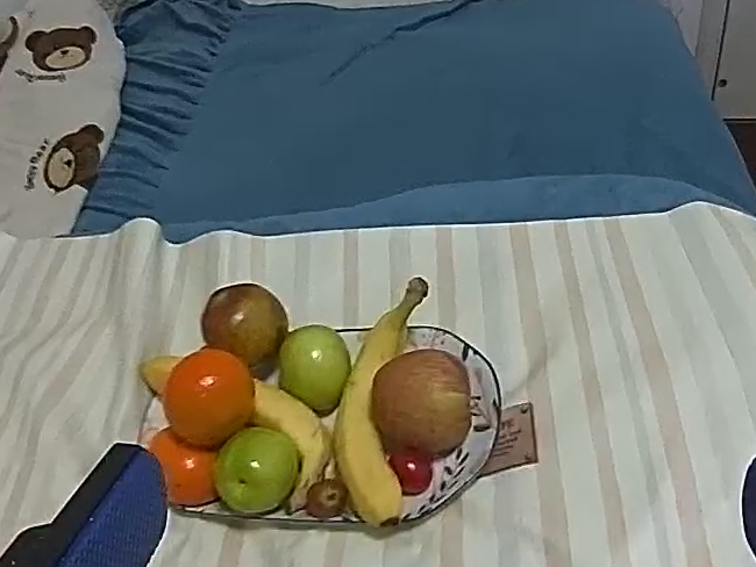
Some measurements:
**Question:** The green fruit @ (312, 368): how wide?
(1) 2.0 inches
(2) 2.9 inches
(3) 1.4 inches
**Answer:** 1

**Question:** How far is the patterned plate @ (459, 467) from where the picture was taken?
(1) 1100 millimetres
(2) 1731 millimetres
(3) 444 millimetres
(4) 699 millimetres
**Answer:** 3

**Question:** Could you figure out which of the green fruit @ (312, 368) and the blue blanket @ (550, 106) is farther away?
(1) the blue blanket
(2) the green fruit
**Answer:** 1

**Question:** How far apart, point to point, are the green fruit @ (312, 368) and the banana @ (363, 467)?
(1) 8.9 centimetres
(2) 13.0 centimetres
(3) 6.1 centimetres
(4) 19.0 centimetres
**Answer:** 1

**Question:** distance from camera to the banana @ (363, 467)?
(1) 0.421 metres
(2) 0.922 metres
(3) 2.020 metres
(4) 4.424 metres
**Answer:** 1

